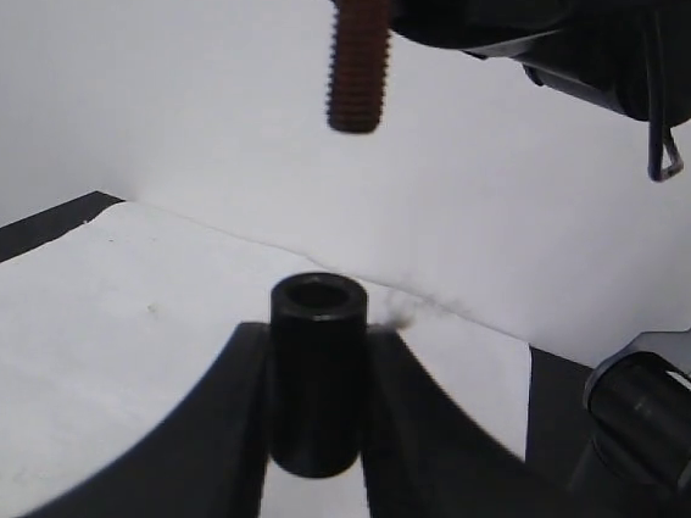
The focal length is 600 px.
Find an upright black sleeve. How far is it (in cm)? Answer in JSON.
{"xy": [319, 385], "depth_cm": 10.4}
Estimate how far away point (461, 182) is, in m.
0.692
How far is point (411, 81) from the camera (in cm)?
66.4
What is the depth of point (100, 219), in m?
0.849
